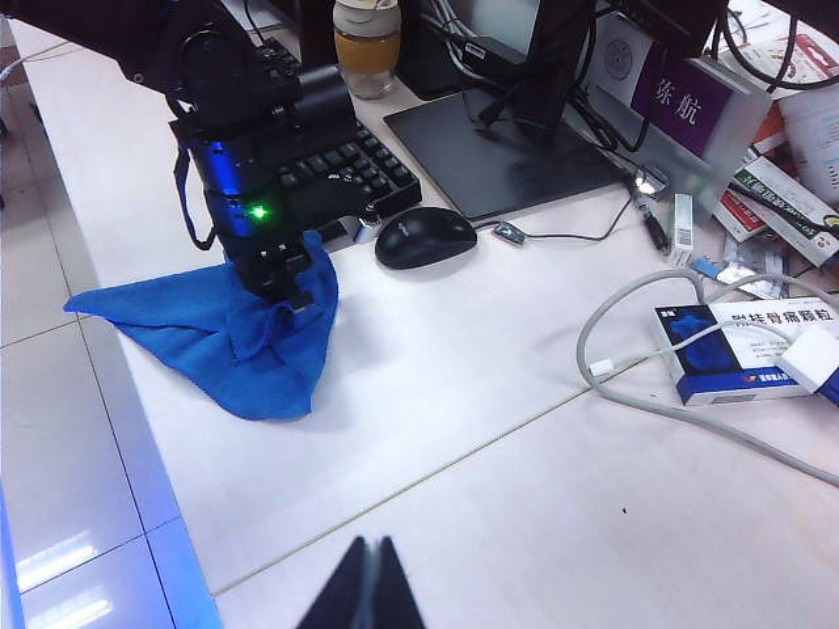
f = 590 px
Question: What distance along the pointing axis separates the jaws from the bright blue rag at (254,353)?
Options: 0.517m | 0.353m | 0.241m | 0.164m
Answer: 0.353m

Question: With respect to the gripper, is the bright blue rag located on the left or on the right?
Options: left | right
Answer: left

